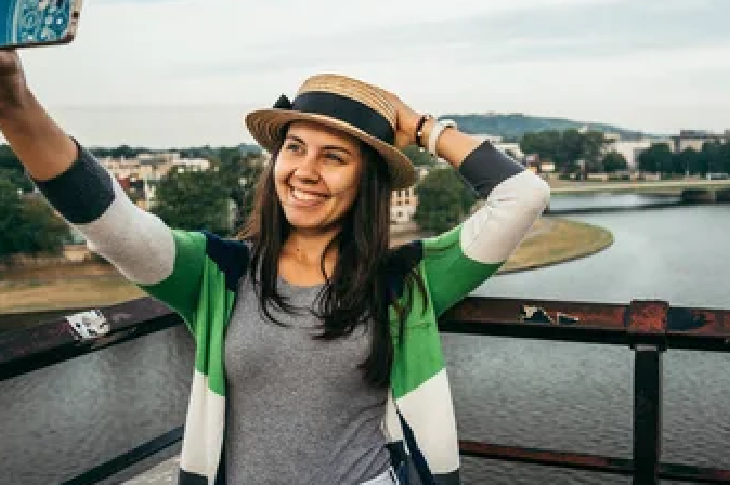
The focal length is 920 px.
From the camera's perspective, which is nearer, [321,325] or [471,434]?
[321,325]

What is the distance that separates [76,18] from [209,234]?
67 centimetres

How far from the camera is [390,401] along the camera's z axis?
181 centimetres

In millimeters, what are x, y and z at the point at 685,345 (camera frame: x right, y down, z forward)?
(693, 223, 1942)

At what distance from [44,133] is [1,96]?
0.28ft

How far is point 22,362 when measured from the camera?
1.89 metres

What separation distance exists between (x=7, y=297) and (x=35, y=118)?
4599 centimetres

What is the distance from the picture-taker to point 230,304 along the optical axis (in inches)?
72.3

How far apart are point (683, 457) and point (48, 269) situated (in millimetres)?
39830

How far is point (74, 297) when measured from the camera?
146 feet

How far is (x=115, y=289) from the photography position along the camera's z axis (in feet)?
149

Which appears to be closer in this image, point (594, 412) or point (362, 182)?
point (362, 182)

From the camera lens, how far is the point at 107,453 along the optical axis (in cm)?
2013

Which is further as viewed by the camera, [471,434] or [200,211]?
[200,211]

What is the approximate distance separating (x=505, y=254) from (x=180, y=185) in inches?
2118

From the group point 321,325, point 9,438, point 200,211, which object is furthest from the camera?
point 200,211

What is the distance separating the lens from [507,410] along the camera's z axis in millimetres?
20635

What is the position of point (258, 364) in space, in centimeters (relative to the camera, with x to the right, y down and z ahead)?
(-20, 23, 176)

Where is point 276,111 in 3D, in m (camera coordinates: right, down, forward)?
(-0.17, -0.26, 1.83)

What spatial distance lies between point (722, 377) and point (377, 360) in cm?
2174

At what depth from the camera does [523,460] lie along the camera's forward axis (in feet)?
7.04

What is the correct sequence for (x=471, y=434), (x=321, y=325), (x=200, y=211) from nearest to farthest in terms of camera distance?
1. (x=321, y=325)
2. (x=471, y=434)
3. (x=200, y=211)

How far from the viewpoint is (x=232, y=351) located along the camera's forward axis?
1772 mm
